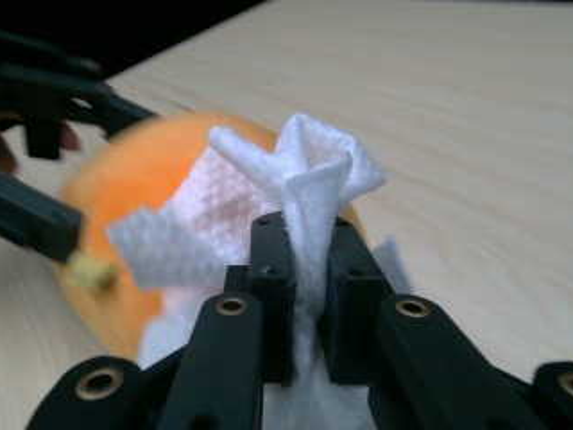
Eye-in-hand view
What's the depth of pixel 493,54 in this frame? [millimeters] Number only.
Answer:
363
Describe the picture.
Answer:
A black gripper pinches a crumpled white tissue in front of a blurry, rounded orange object on a light wood-grain surface, with another black gripper at the left.
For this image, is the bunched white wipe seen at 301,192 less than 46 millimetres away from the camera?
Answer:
No.
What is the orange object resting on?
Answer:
The orange object is on a light wood-grain surface.
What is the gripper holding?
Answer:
A crumpled white tissue or wipe
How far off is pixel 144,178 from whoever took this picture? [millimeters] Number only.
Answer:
129
